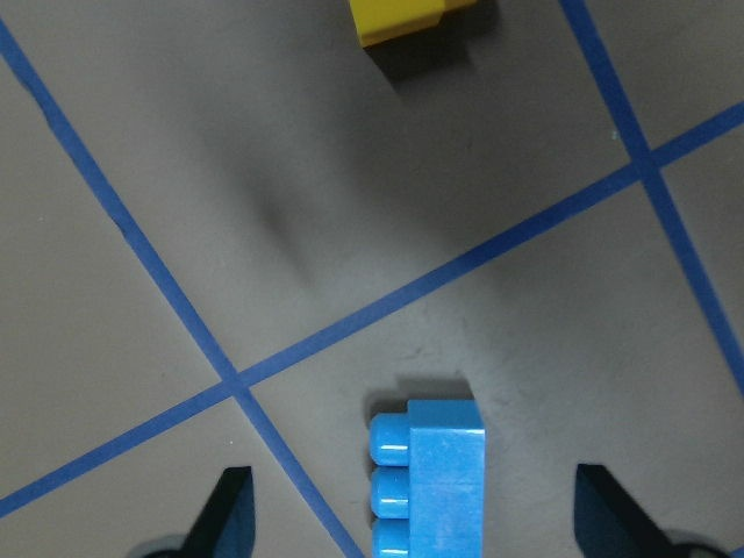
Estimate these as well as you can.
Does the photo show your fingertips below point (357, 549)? no
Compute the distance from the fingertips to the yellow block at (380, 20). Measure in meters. 0.177 m
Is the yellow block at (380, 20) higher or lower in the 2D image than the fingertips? higher
